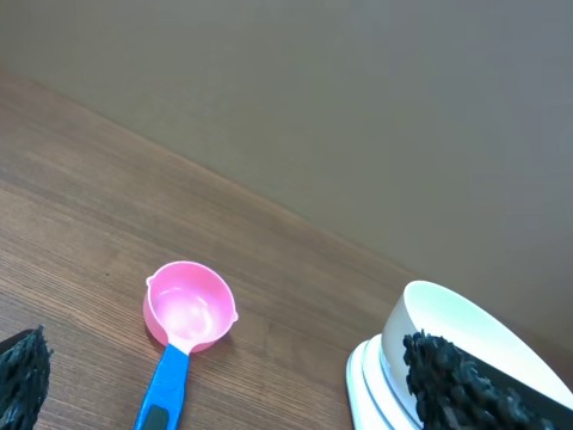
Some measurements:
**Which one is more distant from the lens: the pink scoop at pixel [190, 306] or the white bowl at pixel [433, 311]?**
The white bowl is farther.

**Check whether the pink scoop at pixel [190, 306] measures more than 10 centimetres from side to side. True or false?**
False

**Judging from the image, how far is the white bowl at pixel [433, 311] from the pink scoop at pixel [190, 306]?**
Approximately 24.5 centimetres.

